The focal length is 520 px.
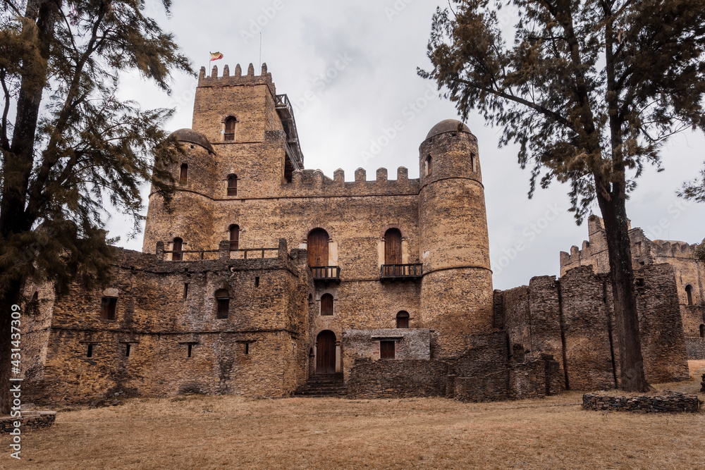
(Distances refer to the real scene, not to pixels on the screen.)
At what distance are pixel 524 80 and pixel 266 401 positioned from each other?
1408cm

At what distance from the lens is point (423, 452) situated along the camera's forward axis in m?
9.10

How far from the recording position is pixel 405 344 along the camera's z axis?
73.7 feet

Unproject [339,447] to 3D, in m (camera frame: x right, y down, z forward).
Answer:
(-0.25, 4.02, 9.86)

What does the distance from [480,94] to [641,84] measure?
4.25 m

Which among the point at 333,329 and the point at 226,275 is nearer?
the point at 226,275

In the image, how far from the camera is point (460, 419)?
1336 centimetres

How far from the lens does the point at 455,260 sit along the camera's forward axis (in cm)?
2514

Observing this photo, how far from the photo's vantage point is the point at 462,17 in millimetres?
15125

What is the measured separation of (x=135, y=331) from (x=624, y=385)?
710 inches

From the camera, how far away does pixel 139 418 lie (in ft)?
53.6

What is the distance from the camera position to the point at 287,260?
2258cm

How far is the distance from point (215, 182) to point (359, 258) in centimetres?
937

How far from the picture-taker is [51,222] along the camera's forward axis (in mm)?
11727

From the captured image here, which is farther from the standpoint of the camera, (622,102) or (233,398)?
(233,398)

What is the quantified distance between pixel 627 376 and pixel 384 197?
56.1 feet

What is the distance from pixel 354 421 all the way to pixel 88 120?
1012 cm

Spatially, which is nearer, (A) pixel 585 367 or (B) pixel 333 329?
(A) pixel 585 367

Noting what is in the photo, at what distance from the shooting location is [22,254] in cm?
1106

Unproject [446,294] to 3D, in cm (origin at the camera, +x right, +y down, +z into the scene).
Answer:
(449, 282, 2483)

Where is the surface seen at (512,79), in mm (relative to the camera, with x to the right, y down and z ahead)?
(4540, -4391, 14734)

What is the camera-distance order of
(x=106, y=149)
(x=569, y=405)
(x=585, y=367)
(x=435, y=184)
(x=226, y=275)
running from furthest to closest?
(x=435, y=184) → (x=226, y=275) → (x=585, y=367) → (x=569, y=405) → (x=106, y=149)

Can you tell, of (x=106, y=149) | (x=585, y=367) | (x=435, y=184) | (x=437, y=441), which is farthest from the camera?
(x=435, y=184)
